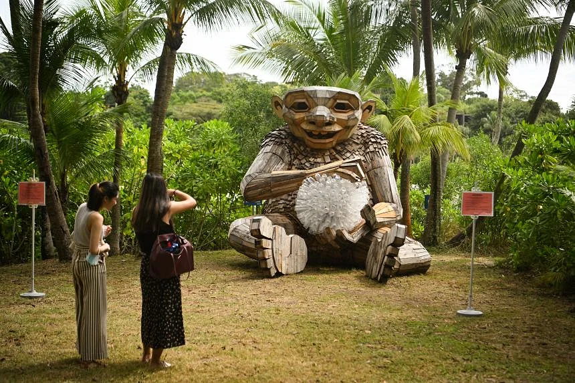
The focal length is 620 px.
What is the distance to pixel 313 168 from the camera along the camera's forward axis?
743cm

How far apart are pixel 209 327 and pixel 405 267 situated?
9.69 ft

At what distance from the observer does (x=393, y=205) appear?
24.1 feet

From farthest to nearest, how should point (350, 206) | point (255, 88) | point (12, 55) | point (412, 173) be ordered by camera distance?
point (412, 173) > point (255, 88) > point (12, 55) > point (350, 206)

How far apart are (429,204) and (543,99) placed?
2.50 meters

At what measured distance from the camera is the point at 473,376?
12.8ft

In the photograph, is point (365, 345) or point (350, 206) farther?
point (350, 206)

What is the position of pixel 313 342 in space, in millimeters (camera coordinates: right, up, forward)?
(192, -1127, 4590)

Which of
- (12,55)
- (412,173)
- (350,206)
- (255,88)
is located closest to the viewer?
(350,206)

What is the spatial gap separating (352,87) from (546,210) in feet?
16.5

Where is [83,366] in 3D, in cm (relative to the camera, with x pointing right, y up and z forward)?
(-134, -115, 404)

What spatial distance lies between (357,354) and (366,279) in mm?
2788

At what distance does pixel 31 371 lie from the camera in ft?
13.0

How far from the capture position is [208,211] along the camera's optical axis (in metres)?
10.9

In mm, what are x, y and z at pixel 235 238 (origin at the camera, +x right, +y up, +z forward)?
(-646, -592, 7672)

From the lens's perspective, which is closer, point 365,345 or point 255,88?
point 365,345

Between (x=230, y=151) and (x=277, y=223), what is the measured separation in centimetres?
350

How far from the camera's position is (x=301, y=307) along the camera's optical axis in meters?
5.73

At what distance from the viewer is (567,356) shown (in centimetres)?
430

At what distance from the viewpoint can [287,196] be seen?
758 cm

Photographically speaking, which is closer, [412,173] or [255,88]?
[255,88]

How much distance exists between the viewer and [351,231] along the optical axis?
708cm

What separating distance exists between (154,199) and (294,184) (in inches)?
132
